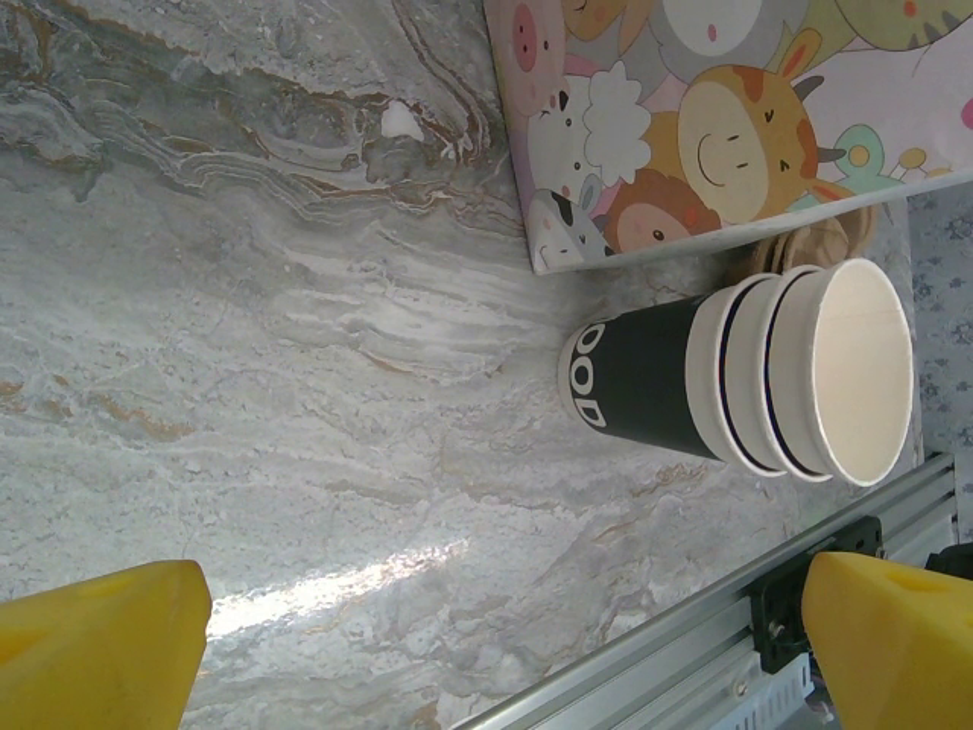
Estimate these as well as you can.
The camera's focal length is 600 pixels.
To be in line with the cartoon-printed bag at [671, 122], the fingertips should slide 6 centimetres right.
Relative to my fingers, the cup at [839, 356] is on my right.
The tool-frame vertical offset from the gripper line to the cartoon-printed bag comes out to 6 centimetres up.
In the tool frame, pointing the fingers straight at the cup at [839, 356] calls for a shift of 14 centimetres right and 3 centimetres down.
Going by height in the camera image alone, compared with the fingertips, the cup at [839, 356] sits higher.
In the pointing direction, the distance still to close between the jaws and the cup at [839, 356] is 15 centimetres.
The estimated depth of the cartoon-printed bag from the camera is 22 centimetres.
